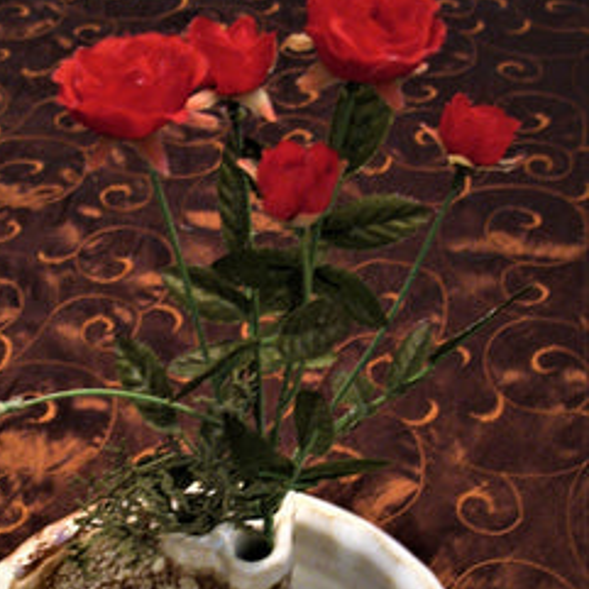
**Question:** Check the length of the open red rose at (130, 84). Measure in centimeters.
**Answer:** About 5.9 cm.

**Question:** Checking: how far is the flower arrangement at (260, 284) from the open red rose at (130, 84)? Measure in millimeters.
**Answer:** I get 106 mm.

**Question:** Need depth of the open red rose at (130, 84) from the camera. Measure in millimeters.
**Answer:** The open red rose at (130, 84) sits about 611 mm away.

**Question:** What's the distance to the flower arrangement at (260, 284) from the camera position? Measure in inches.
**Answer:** 26.2 in from the camera.

